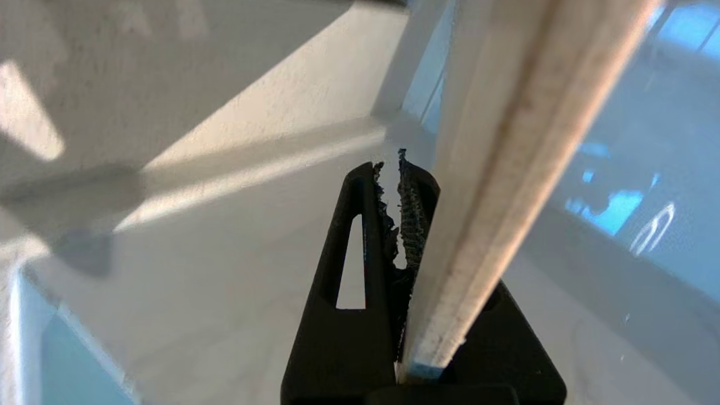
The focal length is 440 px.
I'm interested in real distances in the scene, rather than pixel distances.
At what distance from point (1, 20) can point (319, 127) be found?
356 mm

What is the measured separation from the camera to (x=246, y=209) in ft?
1.292

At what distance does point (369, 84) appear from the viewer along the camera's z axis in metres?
0.596

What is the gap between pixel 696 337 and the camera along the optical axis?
0.496 meters

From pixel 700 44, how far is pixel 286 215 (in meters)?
0.532

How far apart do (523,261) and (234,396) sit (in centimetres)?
35.6

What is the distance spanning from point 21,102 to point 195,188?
0.469 ft

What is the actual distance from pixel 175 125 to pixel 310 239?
0.153 m

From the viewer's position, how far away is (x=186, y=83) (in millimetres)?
346

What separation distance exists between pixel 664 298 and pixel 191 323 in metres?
0.559

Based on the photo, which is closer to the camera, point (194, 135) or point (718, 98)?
point (194, 135)

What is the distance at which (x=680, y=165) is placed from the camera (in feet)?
1.832

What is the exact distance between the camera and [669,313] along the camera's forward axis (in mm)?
517

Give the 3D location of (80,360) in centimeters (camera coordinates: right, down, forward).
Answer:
(-17.5, 9.8, 26.4)

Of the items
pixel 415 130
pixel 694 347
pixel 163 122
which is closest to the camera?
pixel 163 122

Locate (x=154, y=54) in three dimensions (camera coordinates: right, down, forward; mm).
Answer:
(-150, -108, 306)

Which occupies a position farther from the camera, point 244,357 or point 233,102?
point 233,102

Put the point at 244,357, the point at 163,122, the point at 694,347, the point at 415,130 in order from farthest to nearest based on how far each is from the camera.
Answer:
1. the point at 415,130
2. the point at 694,347
3. the point at 163,122
4. the point at 244,357

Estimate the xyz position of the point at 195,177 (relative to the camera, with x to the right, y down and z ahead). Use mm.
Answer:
(-148, -22, 380)

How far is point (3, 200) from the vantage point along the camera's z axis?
0.277 m

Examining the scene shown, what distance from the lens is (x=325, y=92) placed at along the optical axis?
0.521m

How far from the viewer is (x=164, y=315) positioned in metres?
0.277
